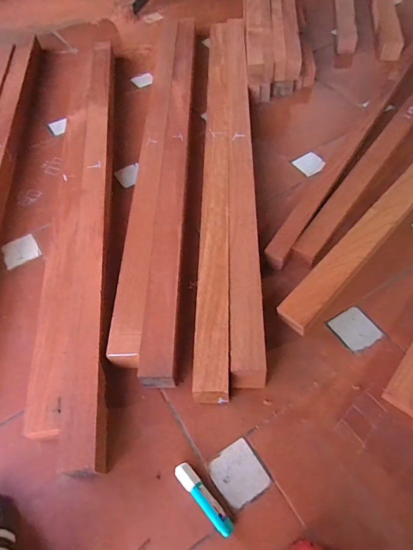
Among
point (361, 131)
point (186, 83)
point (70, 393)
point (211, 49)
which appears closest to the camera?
point (70, 393)

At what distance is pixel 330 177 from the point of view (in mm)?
824

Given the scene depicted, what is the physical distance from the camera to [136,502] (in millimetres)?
535

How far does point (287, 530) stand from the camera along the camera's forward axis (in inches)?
19.79

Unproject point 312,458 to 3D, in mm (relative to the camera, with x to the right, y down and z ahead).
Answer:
(155, 269, 551)

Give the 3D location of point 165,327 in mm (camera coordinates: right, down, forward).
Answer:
(-69, 87, 627)

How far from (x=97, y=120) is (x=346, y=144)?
0.623 metres

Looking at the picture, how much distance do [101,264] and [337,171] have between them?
54.4 centimetres

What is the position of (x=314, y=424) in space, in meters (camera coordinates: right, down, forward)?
(0.165, 0.229, 0.577)

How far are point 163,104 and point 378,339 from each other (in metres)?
0.773

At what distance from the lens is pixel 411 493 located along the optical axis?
517mm

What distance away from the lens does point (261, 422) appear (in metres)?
0.581

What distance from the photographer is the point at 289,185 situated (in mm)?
874

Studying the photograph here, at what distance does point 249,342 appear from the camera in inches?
23.60

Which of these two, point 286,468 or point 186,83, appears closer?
point 286,468

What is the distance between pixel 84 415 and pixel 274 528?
0.306m

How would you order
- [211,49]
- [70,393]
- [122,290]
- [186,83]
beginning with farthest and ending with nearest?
[211,49] → [186,83] → [122,290] → [70,393]

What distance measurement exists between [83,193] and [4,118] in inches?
16.26

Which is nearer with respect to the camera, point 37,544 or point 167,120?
point 37,544

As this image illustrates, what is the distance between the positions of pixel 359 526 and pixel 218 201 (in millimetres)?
586

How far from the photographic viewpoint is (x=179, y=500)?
0.533 meters

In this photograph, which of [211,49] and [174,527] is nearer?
[174,527]

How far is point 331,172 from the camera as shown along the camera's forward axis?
83.4cm
